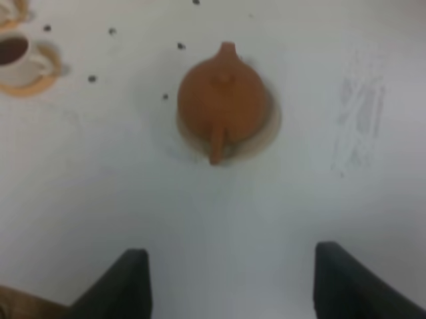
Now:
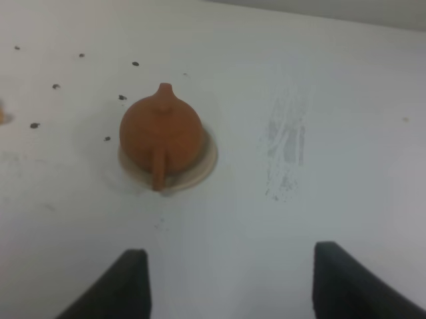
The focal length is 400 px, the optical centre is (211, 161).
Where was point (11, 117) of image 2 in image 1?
[68, 69]
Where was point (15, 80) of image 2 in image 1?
[71, 22]
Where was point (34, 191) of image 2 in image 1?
[95, 154]
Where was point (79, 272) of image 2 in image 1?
on the gripper
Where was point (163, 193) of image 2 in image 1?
[221, 164]
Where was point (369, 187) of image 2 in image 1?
out of view
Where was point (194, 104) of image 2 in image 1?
[259, 54]
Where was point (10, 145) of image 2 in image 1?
[70, 101]
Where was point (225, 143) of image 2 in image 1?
[291, 106]
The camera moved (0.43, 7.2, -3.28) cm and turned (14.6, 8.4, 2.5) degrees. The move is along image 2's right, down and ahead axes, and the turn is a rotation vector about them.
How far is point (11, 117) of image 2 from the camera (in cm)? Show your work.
Match in image 1: (68, 69)
Lens distortion: small
With the camera's turn undone = (68, 69) rotated by (-14.6, -8.4, -2.5) degrees = (0, 178)
Parallax in y = 178 - 117 = 61 px
Pixels from centre = 178 - 161 = 17 px
Depth = (focal length * move down - pixels from centre * move ahead) / parallax = (400 * 7.2 - 17 * (-3.28)) / 61 = (2880 - (-55.76)) / 61 = 2935.76 / 61 = 48.1 cm
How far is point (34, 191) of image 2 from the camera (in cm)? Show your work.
Match in image 1: (95, 154)
Lens distortion: small
With the camera's turn undone = (95, 154) rotated by (-14.6, -8.4, -2.5) degrees = (25, 268)
Parallax in y = 268 - 191 = 77 px
Pixels from centre = 268 - 161 = 107 px
Depth = (focal length * move down - pixels from centre * move ahead) / parallax = (400 * 7.2 - 107 * (-3.28)) / 77 = (2880 - (-350.96)) / 77 = 3230.96 / 77 = 42.0 cm
